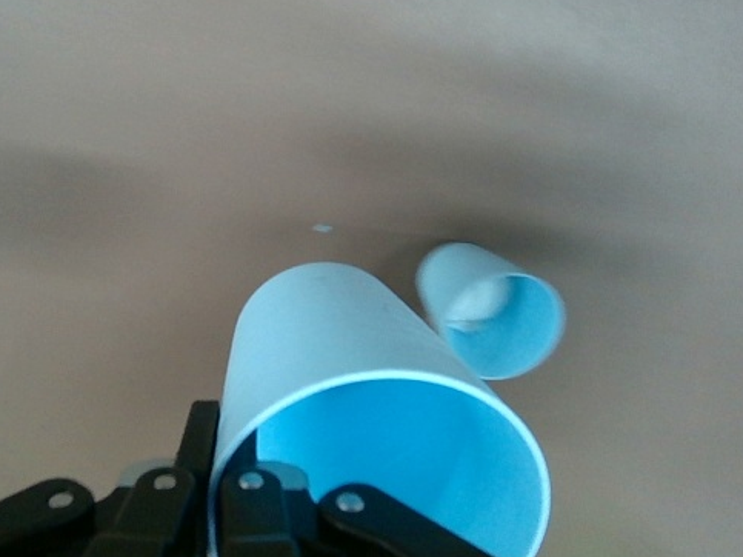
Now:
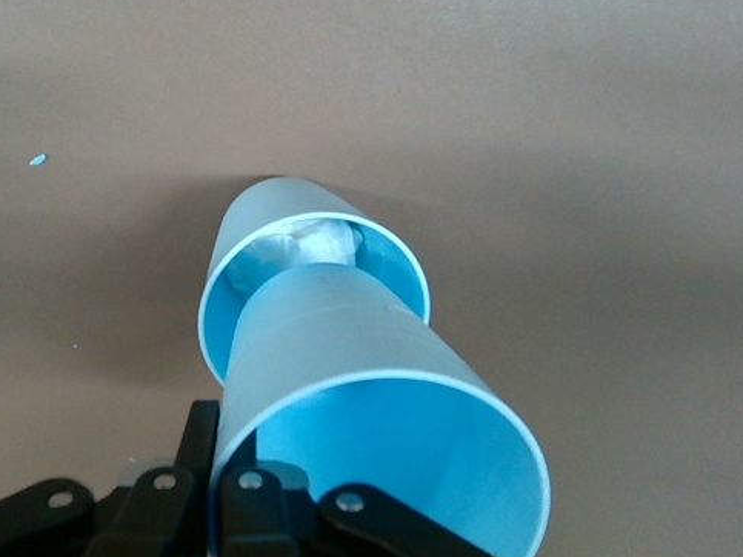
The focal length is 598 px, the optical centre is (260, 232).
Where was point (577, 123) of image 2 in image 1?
[631, 214]
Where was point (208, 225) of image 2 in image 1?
[410, 267]
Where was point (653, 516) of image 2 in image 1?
[659, 457]
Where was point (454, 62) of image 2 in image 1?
[562, 179]
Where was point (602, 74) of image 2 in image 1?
[647, 187]
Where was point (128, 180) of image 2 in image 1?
[369, 240]
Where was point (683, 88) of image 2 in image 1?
[695, 195]
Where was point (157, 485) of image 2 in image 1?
on the gripper
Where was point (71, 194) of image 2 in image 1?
[335, 247]
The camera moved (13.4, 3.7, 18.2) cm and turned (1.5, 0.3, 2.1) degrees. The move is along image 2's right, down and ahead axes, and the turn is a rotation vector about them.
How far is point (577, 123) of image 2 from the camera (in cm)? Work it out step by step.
In image 1: (631, 214)
Lens distortion: small
Without the rotation = (631, 214) rotated by (-1.5, -0.3, -2.1) degrees = (626, 216)
Disparity in y = 216 - 123 = 93 px
Pixels from centre = 216 - 232 = -16 px
Depth = (focal length * move down - pixels from centre * move ahead) / disparity = (598 * 3.7 - (-16) * 18.2) / 93 = (2212.6 - (-291.2)) / 93 = 2503.8 / 93 = 26.9 cm
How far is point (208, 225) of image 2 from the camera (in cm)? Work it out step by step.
In image 1: (410, 267)
Lens distortion: small
Without the rotation = (410, 267) rotated by (-1.5, -0.3, -2.1) degrees = (408, 277)
Disparity in x = 408 - 208 = 200 px
Pixels from centre = 408 - 260 = 148 px
Depth = (focal length * move right - pixels from centre * move ahead) / disparity = (598 * 13.4 - 148 * 18.2) / 200 = (8013.2 - 2693.6) / 200 = 5319.6 / 200 = 26.6 cm
